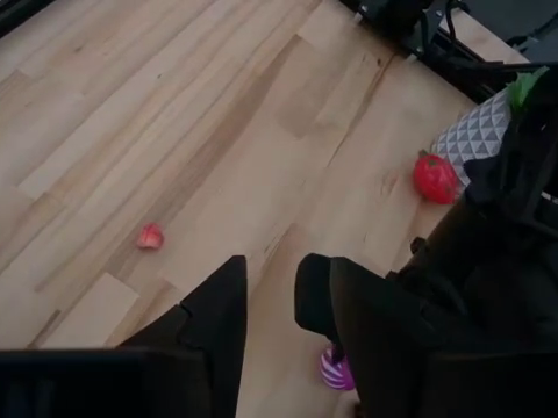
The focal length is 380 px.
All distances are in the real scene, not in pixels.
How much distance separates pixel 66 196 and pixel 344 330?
36.2cm

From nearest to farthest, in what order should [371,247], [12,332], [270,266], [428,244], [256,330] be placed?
[428,244] → [12,332] → [256,330] → [270,266] → [371,247]

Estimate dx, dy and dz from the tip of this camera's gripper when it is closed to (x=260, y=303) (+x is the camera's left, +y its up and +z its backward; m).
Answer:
(0.023, -0.082, -0.293)

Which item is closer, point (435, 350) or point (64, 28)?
point (435, 350)

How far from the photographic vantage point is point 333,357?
14.26 inches

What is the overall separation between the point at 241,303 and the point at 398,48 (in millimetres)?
643

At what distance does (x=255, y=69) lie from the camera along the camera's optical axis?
1.668 feet

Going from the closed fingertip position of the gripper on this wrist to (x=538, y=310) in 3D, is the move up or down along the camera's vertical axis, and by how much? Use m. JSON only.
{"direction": "down", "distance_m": 0.026}

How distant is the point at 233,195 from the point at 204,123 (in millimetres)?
98

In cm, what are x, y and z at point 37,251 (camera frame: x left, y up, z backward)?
(23.0, -4.1, -34.3)

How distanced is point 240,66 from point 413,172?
28.1 cm

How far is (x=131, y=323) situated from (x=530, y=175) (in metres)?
0.334

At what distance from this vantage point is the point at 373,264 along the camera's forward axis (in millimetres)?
469

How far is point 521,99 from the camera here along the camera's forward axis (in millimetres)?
442

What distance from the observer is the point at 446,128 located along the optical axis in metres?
0.561

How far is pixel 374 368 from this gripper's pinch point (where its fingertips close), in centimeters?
3.8

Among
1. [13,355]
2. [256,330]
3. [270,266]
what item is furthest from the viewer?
[270,266]

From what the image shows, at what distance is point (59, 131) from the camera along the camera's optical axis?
0.387 meters

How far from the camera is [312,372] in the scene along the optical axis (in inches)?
15.64

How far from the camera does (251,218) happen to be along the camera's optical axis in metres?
0.432

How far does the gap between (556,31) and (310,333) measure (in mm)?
2528

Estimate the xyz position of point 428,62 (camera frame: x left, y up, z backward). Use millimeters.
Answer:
(-242, 239, -626)

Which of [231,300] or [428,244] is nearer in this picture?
[231,300]

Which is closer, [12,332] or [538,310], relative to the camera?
[538,310]

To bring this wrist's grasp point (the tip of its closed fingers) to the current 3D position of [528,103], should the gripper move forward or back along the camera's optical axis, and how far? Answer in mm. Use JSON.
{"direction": "forward", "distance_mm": 99}

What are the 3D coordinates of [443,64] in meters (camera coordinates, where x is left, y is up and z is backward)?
(-0.264, 0.233, -0.622)

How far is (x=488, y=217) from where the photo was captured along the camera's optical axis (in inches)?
8.57
